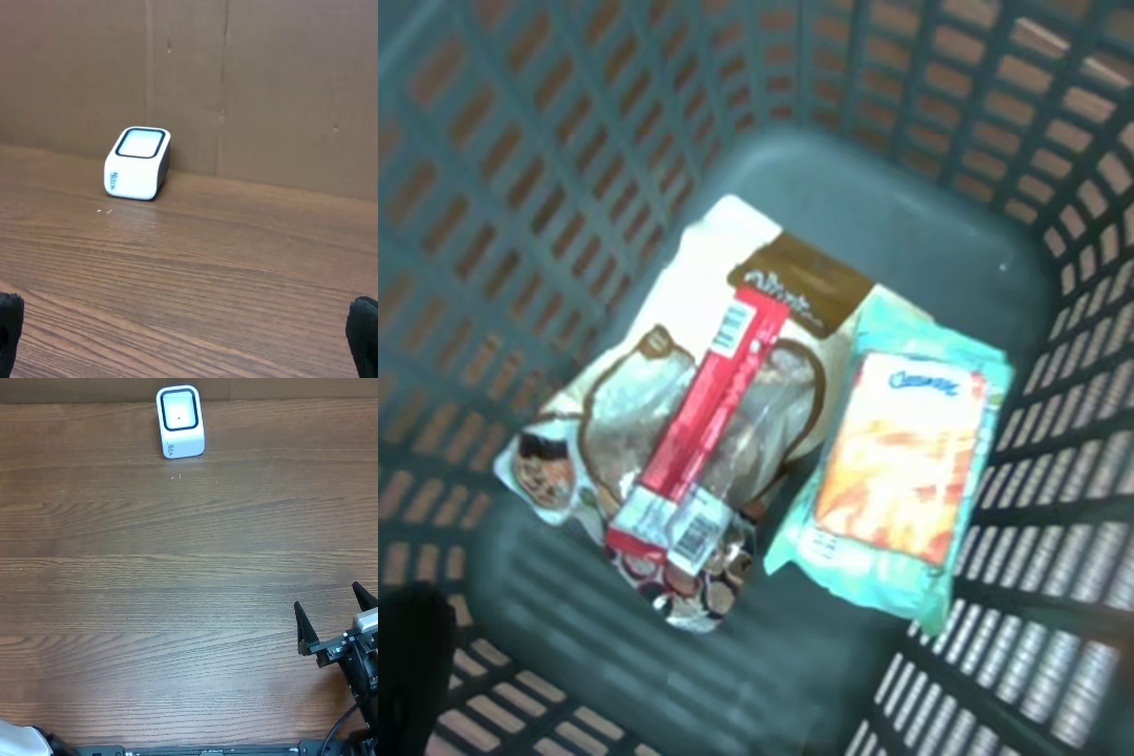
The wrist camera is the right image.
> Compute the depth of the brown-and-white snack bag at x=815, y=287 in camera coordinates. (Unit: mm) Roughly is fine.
408 mm.
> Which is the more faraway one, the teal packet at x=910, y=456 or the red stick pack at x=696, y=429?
It's the red stick pack.
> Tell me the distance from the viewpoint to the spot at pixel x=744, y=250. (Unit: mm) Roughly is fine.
Close to 413 mm.
